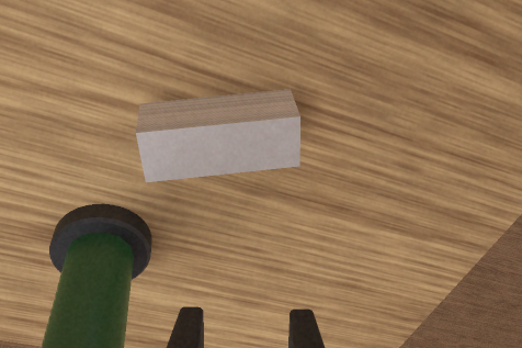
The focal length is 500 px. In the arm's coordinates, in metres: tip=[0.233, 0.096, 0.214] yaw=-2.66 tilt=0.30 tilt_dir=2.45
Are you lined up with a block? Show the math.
Block: at (218, 135)
Spot straight below the gripper: (209, 22)
Error right in the picture ≈ 0.003 m
Error up in the picture ≈ -0.073 m
Picture right, in the arm's axes = (cos(yaw), sin(yaw)) = (cos(-2.66), sin(-2.66)) = (-0.886, -0.463)
Picture up, in the arm's axes = (-sin(yaw), cos(yaw)) = (0.463, -0.886)
Move = error right × picture right + error up × picture up = 0.003 × (-0.886, -0.463) + (-0.073) × (0.463, -0.886) = (-0.036, 0.063) m
Goal = tip + move = (0.233, 0.096) + (-0.036, 0.063) = (0.197, 0.159) m
Length of the move = √((-0.036)² + 0.063²) = 0.073 m
Lined up (within 0.02 m)? 0.073 ≥ 0.02, so no
